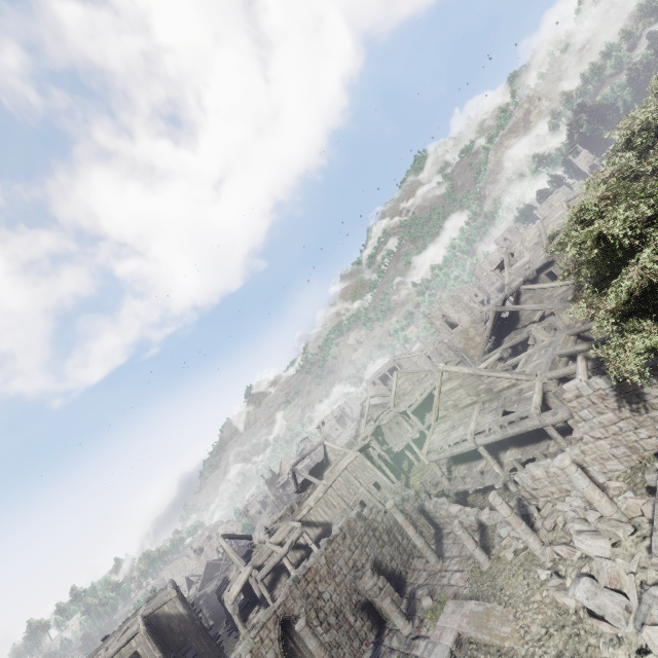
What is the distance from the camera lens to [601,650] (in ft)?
28.5

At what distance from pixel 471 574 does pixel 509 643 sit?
14.7 feet

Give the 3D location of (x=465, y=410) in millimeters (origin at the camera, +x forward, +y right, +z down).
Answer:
(21031, 8708, 5225)

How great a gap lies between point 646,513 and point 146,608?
3256cm

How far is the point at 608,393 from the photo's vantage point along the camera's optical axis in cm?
1130

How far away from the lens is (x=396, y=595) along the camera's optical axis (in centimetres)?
1745

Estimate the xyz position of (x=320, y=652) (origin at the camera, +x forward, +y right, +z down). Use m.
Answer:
(13.58, -0.36, 13.34)

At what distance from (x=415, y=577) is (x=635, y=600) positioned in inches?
493

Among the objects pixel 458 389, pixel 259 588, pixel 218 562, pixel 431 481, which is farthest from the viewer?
pixel 218 562

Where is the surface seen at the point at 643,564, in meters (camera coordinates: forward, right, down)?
(8.83, 8.43, 6.33)

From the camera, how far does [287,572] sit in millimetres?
26938

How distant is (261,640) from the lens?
49.4ft

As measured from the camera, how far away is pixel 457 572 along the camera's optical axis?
1638cm

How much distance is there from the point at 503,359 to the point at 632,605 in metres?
19.5

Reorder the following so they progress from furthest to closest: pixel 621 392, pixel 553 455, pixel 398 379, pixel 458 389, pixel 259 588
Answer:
pixel 398 379 → pixel 259 588 → pixel 458 389 → pixel 553 455 → pixel 621 392

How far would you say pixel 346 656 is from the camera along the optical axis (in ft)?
52.2

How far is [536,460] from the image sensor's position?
56.1 feet

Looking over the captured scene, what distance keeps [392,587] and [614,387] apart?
14.9 m

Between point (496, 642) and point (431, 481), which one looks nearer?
point (496, 642)

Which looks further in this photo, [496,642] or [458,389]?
[458,389]

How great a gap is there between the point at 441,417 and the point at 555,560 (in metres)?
11.4

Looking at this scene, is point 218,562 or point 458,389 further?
point 218,562

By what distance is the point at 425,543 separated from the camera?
701 inches
